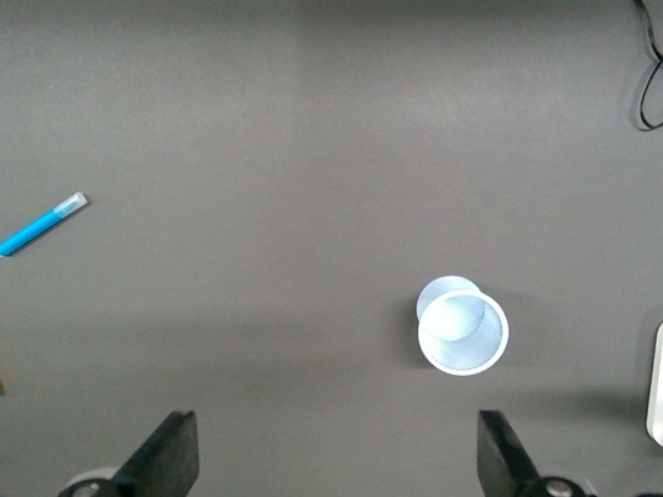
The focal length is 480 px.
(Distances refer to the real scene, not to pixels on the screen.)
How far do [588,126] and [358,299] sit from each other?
33.1cm

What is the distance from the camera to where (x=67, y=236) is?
0.598 meters

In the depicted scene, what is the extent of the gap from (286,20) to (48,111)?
297 mm

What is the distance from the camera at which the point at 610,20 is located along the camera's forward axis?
508 mm

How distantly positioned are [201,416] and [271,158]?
0.338 meters

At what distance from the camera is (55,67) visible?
568 millimetres

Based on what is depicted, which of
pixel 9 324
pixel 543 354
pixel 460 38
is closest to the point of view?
pixel 460 38

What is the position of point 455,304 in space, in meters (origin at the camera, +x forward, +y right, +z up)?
(0.555, 0.147, -0.066)

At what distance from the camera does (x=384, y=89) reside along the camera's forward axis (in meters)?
0.540

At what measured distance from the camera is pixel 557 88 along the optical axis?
1.716ft

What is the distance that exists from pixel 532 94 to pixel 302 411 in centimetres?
46.8

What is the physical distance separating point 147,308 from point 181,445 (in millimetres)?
494

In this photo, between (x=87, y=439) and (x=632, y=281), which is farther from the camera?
(x=87, y=439)

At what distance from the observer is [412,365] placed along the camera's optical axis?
0.584 meters

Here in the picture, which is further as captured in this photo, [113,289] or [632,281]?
[113,289]

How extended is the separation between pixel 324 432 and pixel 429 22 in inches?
19.87

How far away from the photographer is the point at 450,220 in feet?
1.820

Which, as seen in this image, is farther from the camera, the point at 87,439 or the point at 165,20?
the point at 87,439

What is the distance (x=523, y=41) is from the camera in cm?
51.9

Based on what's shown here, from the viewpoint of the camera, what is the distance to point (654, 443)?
22.53 inches

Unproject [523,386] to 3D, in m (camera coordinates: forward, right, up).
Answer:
(0.577, 0.239, -0.172)

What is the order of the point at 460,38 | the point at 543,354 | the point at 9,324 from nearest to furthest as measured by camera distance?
1. the point at 460,38
2. the point at 543,354
3. the point at 9,324

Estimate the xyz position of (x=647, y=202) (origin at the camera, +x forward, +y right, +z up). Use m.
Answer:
(0.532, 0.366, 0.054)
